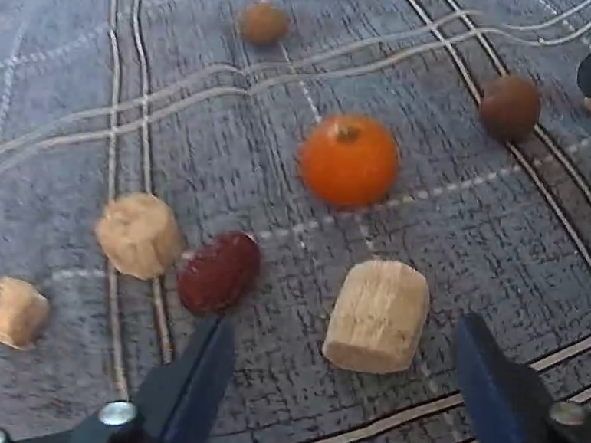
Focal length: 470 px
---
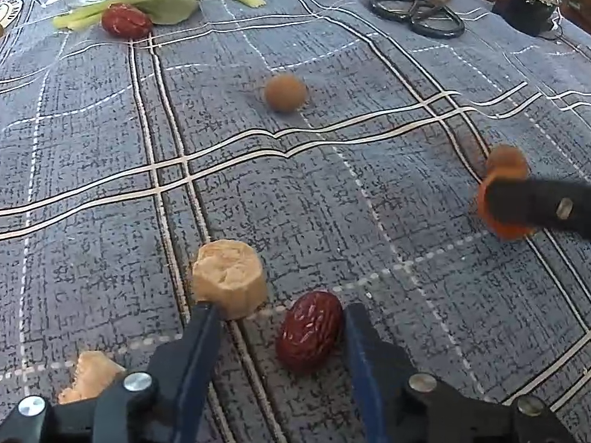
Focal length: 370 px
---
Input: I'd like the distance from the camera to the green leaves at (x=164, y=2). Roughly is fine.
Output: 10 in
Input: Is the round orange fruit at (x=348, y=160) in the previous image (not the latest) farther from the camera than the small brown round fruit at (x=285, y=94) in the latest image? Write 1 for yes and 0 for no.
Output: 0
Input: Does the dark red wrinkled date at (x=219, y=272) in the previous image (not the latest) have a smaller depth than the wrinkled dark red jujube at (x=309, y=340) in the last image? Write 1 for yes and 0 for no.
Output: 0
